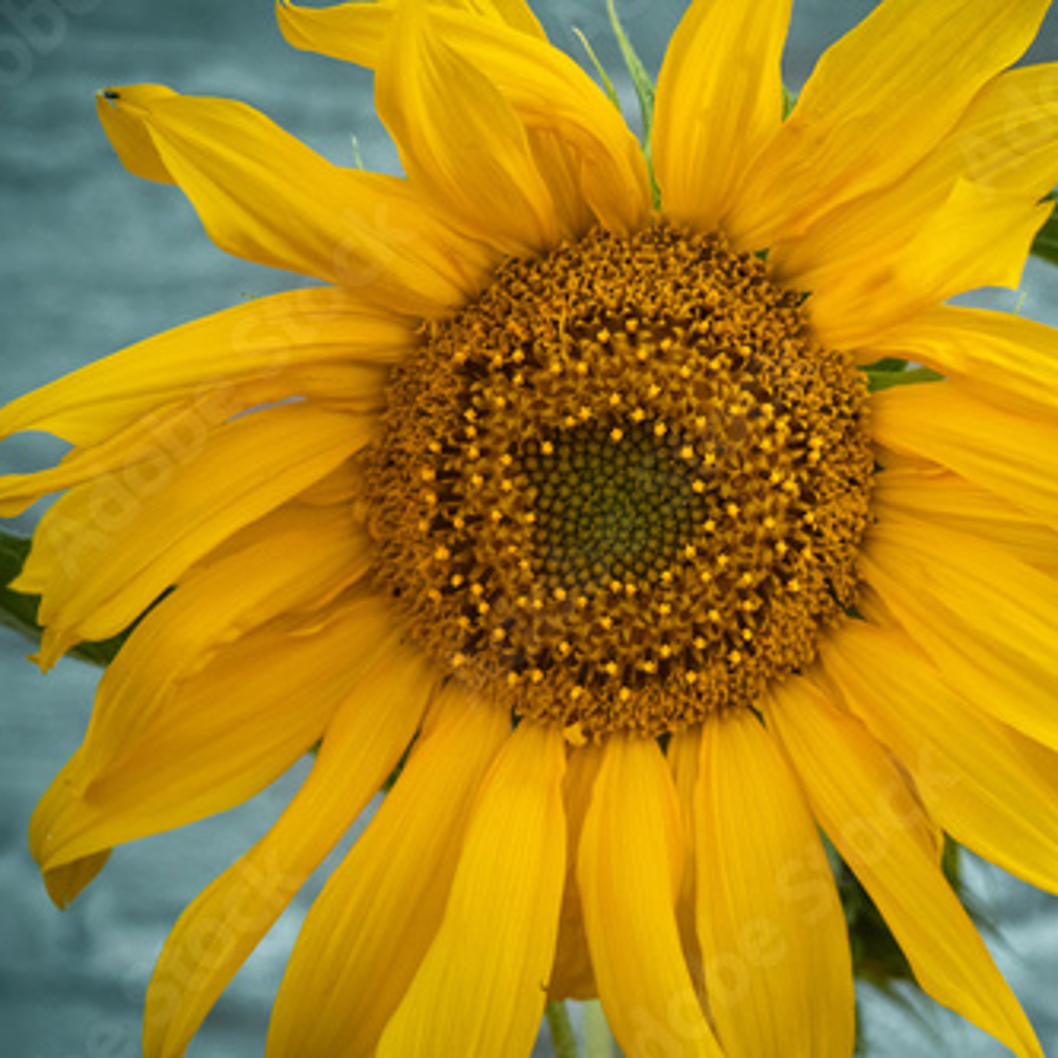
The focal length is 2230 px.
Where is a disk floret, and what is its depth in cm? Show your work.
Location: (621, 481)
Edges: (417, 640), (811, 341)
Span in the image = √((811 − 417)² + (640 − 341)²) = 495 px
True span ≈ 7.9 cm
Depth = focal length × true span / span in the image = 2230 × 7.9 / 495 = 35.6 cm
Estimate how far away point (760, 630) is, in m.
0.360
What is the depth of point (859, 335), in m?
0.342
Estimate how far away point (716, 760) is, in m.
0.361
